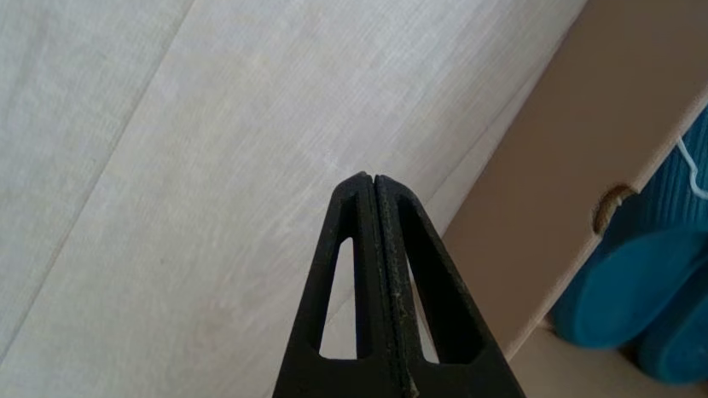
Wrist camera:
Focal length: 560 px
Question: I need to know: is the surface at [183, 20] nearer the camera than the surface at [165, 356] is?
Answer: yep

